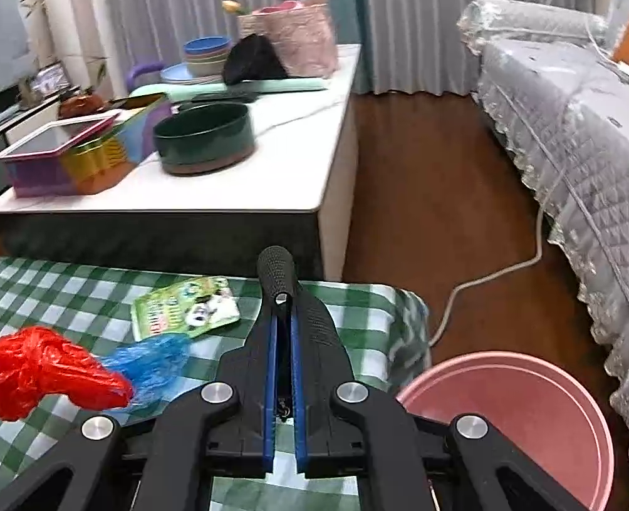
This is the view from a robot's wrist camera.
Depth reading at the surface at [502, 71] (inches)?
45.0 inches
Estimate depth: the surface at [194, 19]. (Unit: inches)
74.3 inches
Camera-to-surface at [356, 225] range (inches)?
43.5 inches
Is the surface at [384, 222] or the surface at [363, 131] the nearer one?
the surface at [384, 222]
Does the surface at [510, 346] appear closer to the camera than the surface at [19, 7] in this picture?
yes
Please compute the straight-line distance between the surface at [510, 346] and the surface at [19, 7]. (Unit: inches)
91.8 inches
